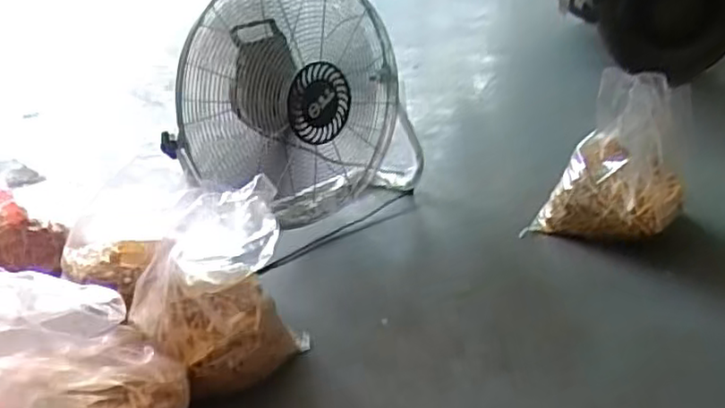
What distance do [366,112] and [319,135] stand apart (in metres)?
0.195

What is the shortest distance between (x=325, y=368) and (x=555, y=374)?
1.291 feet

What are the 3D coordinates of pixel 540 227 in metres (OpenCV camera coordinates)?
(0.380, 0.051, 1.464)

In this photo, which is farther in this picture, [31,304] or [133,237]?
[133,237]

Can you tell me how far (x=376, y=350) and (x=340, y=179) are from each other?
61.3cm

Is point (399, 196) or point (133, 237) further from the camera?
point (399, 196)

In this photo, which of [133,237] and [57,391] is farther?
[133,237]

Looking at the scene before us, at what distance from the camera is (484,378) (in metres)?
1.180

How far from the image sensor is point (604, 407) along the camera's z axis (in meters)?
1.175

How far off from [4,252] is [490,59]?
211.8 centimetres

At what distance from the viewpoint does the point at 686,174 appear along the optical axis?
4.374 feet

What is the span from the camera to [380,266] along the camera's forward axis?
1485 mm

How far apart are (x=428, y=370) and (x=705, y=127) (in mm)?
686

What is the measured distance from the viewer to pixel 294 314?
4.752 ft

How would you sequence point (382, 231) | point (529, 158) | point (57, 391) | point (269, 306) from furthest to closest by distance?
point (529, 158) → point (382, 231) → point (269, 306) → point (57, 391)

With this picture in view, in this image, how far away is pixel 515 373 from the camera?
3.857 ft

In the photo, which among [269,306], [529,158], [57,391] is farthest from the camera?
[529,158]

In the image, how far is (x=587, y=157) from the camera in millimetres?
1410

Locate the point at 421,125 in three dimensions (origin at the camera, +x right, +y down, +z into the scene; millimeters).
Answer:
(174, -233, 2039)

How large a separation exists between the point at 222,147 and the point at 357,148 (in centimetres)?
34.7

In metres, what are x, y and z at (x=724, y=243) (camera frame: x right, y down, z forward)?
(0.675, 0.074, 1.277)

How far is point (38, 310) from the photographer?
0.864 meters

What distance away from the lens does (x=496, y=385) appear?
1183mm
